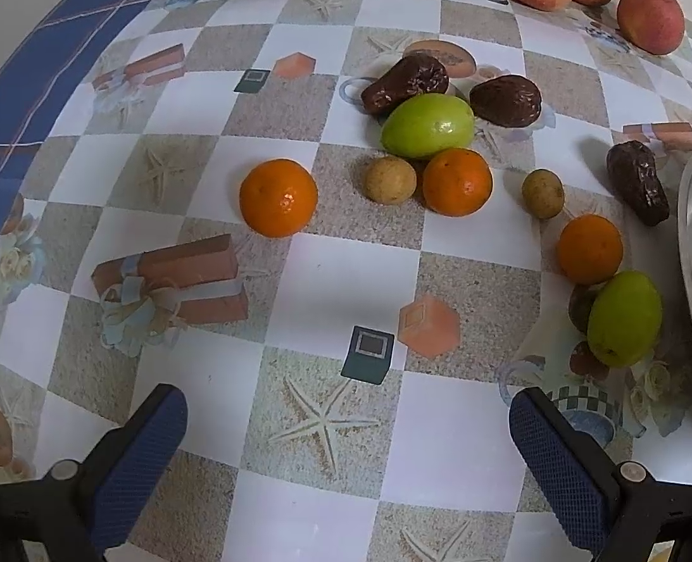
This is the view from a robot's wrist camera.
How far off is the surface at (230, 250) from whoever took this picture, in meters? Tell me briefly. The surface at (230, 250) sits 0.201 m from the camera.
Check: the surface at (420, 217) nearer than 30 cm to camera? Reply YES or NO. YES
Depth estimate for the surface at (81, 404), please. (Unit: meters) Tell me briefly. In camera coordinates, the surface at (81, 404) has a depth of 0.175 m.
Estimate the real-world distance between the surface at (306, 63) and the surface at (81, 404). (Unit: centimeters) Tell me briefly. Straight-line distance, the surface at (306, 63) to the surface at (81, 404): 26.7 cm.
